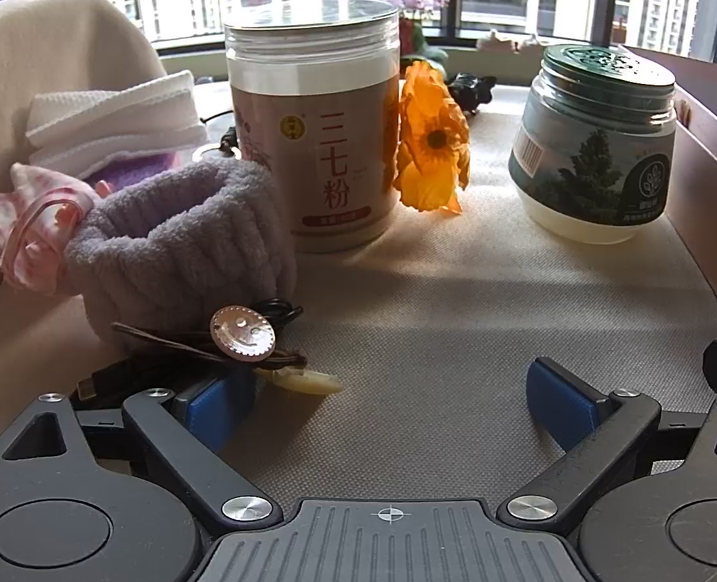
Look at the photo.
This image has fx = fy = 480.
Quick check: how far is point (270, 22) from point (708, 282) in cm? Answer in JSON. Answer: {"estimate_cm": 22.8}
please estimate depth for point (284, 452)
Give it in cm. Answer in JSON. Answer: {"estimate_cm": 14.5}
Camera distance of point (55, 269) in cm? Answer in JSON. Answer: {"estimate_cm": 17.0}
Please determine how far apart point (677, 30) and point (109, 52) are. Give it in cm. Answer in JSON. Answer: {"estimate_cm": 241.1}
How much is the distance from point (105, 291) to point (55, 269) in cm? Answer in JSON. Answer: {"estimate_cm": 4.7}
